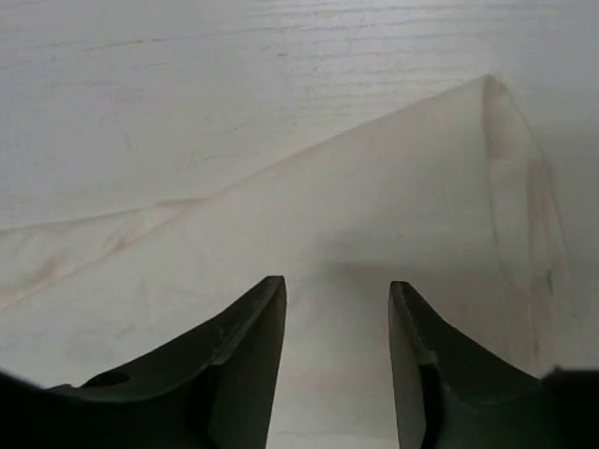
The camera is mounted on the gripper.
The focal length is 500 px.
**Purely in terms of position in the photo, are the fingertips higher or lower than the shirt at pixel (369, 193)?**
The fingertips are lower in the photo.

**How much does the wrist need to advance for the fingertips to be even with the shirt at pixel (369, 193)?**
The shirt at pixel (369, 193): 0.054m.

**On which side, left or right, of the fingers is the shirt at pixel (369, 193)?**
Right, judging by the image.

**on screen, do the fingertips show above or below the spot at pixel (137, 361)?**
In the photo, the fingertips are above the spot at pixel (137, 361).

